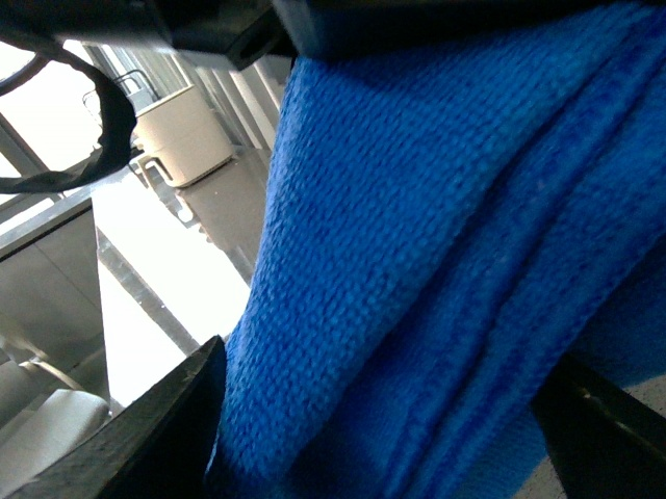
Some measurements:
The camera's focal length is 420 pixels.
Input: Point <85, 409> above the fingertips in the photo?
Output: No.
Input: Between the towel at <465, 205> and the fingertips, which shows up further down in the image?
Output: In the image, the fingertips appear further down.
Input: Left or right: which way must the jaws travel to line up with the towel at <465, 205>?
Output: Right, as far as I can tell.
